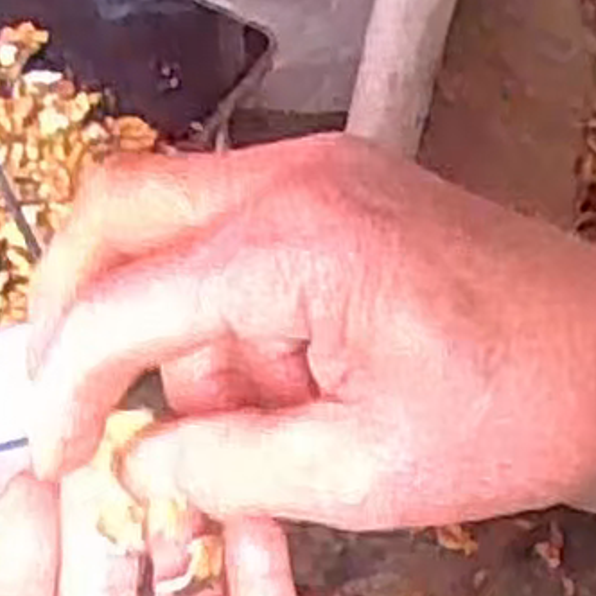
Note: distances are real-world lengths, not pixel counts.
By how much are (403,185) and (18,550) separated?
4.37 inches

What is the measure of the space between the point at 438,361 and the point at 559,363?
20mm

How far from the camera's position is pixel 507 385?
0.22 metres

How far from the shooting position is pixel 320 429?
230 mm

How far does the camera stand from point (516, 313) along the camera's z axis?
0.722 feet

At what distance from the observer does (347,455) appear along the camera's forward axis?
8.88 inches

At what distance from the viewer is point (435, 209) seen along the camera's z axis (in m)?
0.23

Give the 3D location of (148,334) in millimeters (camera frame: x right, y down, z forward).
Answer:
(-26, 7, 225)

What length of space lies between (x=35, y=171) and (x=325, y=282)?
0.891 feet

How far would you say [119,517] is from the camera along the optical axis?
257mm

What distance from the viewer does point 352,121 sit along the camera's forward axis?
0.59 m

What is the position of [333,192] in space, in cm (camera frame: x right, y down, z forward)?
(0.6, -1.8, 22.4)

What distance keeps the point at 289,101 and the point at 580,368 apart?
17.72 inches

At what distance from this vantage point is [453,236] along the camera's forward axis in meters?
0.22

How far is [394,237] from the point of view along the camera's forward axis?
21.9 centimetres

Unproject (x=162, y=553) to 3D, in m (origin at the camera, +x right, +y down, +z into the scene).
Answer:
(-0.028, 0.054, 0.268)
